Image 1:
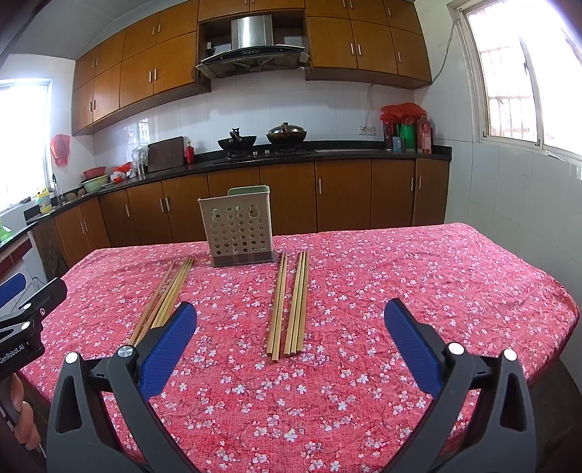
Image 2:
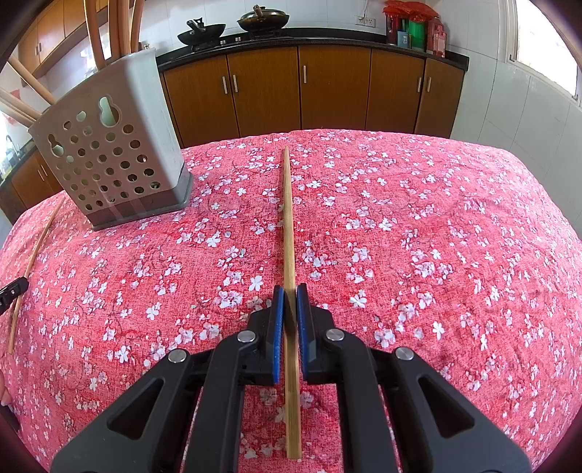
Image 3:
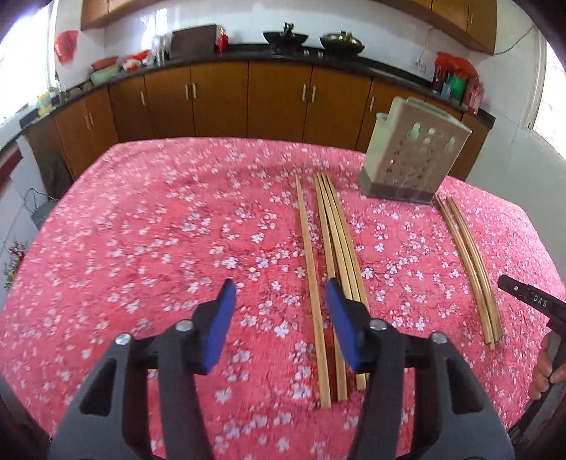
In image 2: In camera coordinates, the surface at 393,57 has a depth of 87.7 cm.
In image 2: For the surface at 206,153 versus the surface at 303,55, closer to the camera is the surface at 206,153.
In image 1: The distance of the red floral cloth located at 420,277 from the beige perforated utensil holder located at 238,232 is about 34.1 cm.
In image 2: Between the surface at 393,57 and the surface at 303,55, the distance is 53.2 cm.
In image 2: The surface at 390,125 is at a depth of 124.1 cm.
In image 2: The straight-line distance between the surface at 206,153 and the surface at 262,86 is 106.0 cm.
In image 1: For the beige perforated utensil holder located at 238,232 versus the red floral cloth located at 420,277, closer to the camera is the red floral cloth.
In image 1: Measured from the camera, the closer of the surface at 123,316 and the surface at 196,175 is the surface at 123,316.
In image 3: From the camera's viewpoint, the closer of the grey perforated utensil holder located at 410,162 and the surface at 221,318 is the surface at 221,318.
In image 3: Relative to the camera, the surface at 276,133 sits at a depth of 135.0 cm.
